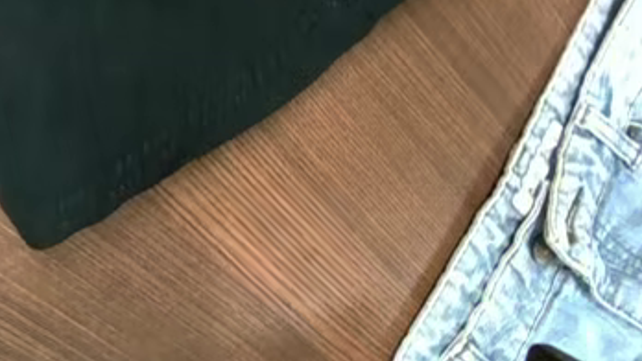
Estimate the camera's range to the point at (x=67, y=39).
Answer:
0.155 metres
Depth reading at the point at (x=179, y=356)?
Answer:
0.243 metres
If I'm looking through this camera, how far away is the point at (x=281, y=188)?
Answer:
0.256 metres
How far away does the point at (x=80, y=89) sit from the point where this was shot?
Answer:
0.160 metres
